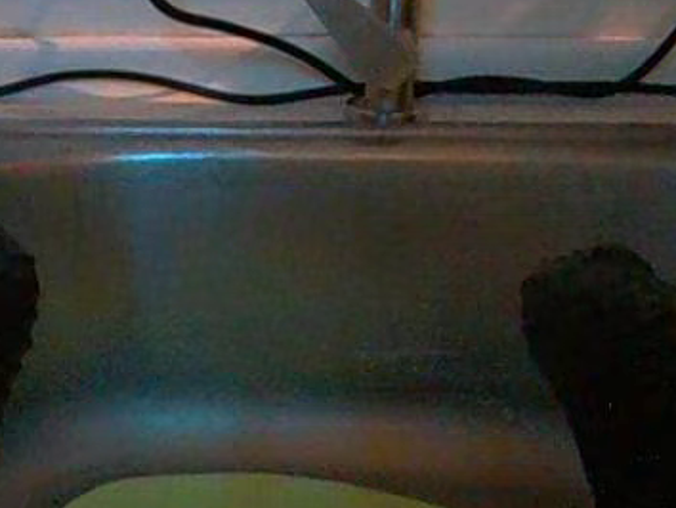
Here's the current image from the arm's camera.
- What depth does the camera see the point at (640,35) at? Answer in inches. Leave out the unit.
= 18.5
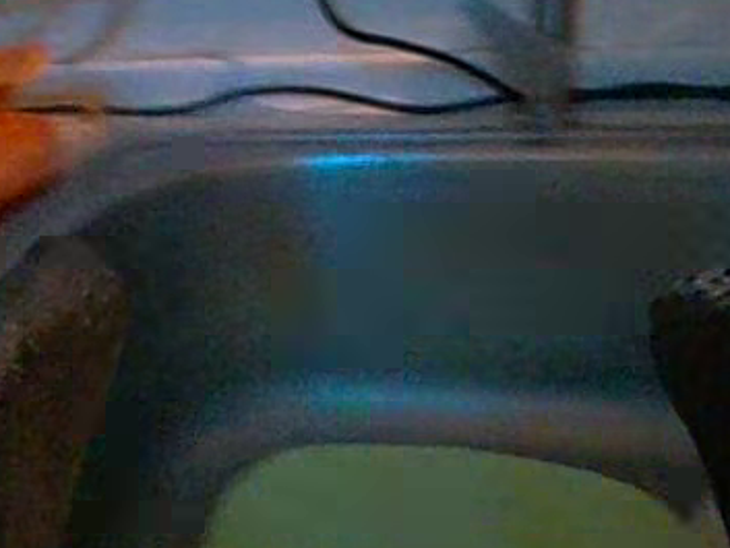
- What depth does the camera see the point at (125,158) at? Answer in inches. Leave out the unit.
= 18.3
